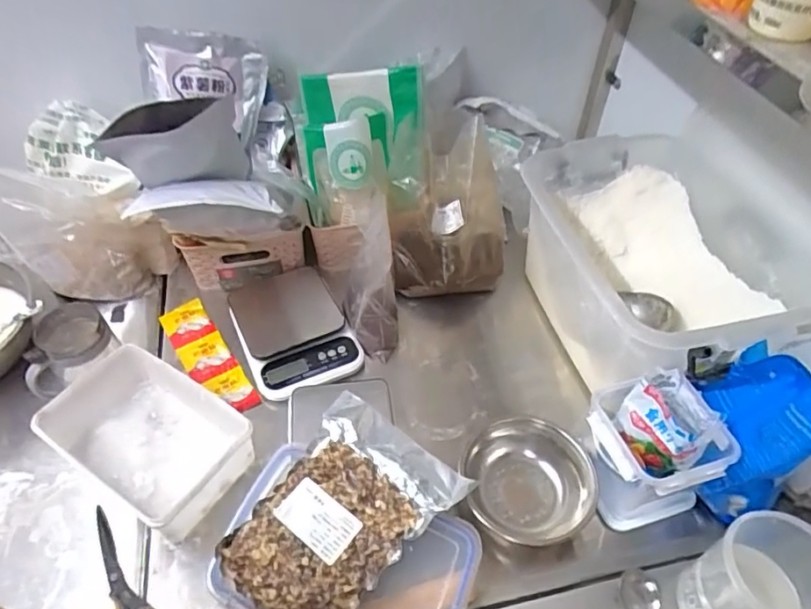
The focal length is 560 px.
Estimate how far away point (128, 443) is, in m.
0.626
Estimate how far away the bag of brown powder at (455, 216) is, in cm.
79.2
